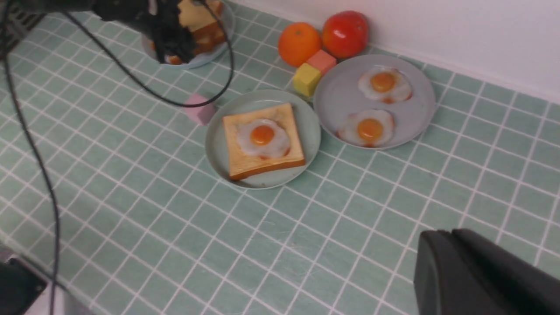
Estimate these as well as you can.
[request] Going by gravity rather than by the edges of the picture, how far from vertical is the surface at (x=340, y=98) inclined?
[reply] 89 degrees
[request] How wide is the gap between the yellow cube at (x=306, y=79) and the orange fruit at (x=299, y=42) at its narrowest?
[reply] 1.5 centimetres
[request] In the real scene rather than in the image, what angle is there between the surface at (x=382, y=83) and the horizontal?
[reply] 2 degrees
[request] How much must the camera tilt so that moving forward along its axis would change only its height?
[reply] 32 degrees
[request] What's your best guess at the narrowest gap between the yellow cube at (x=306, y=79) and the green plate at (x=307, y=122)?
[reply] 1.3 centimetres
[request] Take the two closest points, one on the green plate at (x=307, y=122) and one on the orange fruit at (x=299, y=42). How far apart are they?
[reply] 5.4 centimetres
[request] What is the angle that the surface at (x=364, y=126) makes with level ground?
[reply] 5 degrees
